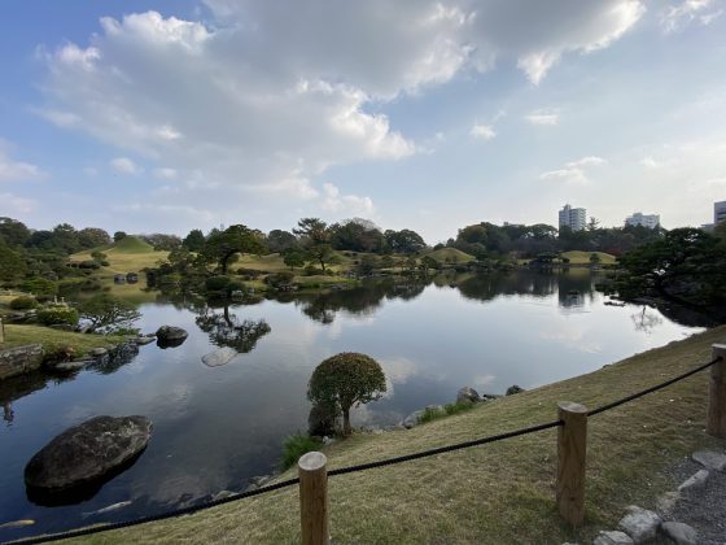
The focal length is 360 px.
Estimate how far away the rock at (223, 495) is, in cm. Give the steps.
Edge pixels: (212, 499), (235, 492)
Real span ≈ 36.9 cm
Span in the image = √((235 − 212)² + (499 − 492)²) = 24 px
Depth = focal length × real span ÷ span in the image = 360 × 36.9 ÷ 24 = 553.5 cm
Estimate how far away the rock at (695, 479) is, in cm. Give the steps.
Edge pixels: (679, 491), (709, 471)
Real span ≈ 32.7 cm
Span in the image = √((709 − 679)² + (491 − 471)²) = 36 px
Depth = focal length × real span ÷ span in the image = 360 × 32.7 ÷ 36 = 327.0 cm
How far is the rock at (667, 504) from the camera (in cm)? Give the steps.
Edge pixels: (674, 491), (659, 514)
Real span ≈ 23.4 cm
Span in the image = √((674 − 659)² + (514 − 491)²) = 27 px
Depth = focal length × real span ÷ span in the image = 360 × 23.4 ÷ 27 = 312.0 cm
